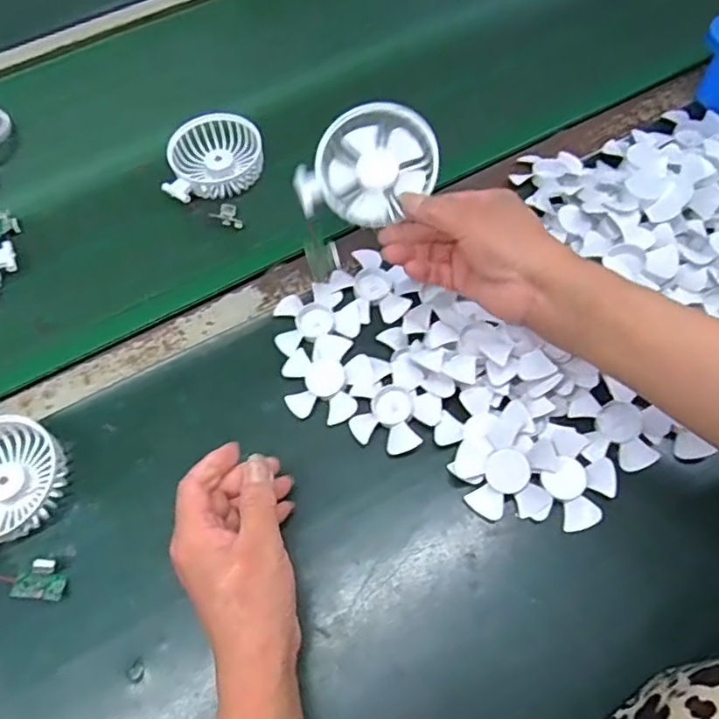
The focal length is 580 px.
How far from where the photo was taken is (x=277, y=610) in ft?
1.082

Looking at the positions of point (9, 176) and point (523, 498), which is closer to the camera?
point (523, 498)

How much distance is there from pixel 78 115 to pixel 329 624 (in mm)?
583

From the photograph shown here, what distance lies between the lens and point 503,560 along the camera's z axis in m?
0.420

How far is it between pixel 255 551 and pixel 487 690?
0.186 m

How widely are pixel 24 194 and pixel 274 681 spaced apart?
0.518m

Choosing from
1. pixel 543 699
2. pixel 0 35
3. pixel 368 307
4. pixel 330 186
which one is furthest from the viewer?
pixel 0 35

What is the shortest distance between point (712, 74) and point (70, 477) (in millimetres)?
684

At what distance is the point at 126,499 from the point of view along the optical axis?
0.447 m

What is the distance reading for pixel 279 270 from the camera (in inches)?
21.00

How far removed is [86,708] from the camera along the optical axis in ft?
1.261

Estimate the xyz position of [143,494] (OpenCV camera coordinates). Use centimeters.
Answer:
(-16.6, 10.4, 45.0)

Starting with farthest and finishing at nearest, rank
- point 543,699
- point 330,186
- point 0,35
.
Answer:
1. point 0,35
2. point 330,186
3. point 543,699

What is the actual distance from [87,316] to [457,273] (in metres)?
0.333

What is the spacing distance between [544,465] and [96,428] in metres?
0.347

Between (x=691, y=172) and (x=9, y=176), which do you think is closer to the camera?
(x=691, y=172)

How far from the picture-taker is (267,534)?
0.345 meters

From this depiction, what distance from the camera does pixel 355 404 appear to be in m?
0.461

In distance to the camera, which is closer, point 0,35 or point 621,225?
point 621,225

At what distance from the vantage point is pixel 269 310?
50.5 centimetres

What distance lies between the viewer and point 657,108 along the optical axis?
0.602m

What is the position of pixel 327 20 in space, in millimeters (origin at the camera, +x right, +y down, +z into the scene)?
(-38, -400, 690)

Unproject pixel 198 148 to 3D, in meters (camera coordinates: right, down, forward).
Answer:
(-0.159, -0.208, 0.575)
